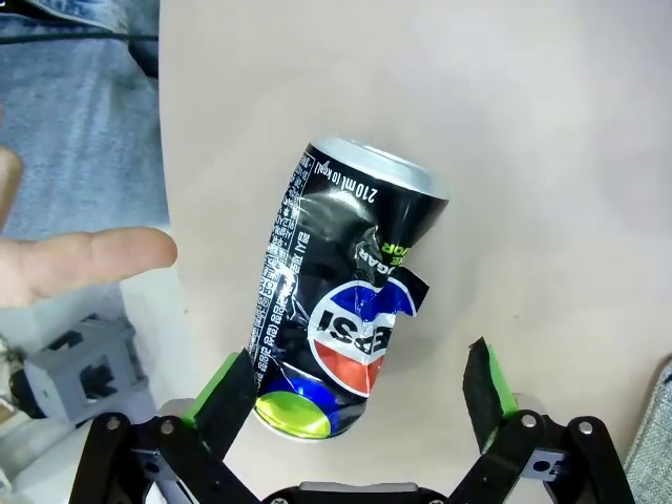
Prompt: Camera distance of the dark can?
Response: 4.5 inches

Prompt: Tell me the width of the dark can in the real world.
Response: 2.2 inches

